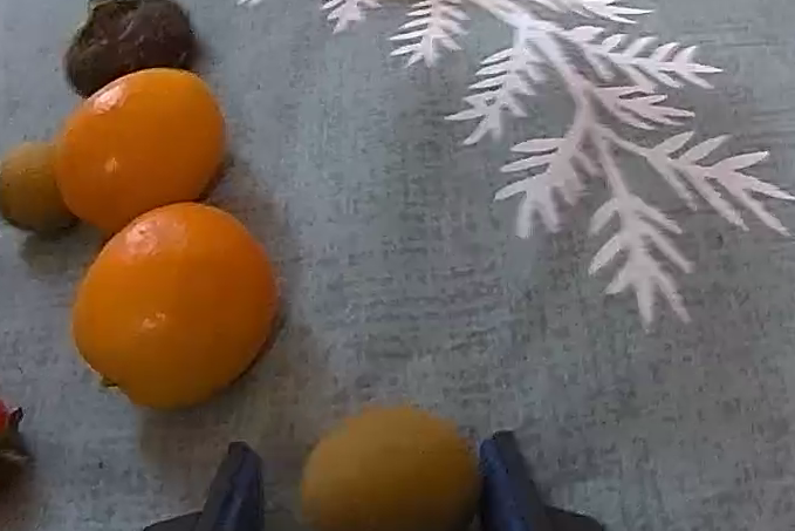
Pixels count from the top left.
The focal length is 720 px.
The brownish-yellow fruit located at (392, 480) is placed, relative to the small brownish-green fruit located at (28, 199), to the right in this shot.
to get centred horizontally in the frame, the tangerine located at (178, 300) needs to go right.
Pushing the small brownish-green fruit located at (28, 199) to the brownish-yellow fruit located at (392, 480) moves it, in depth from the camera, closer
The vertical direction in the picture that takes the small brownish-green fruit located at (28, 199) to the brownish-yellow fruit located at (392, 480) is down.
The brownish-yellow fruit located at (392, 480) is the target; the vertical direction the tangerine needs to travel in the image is down.
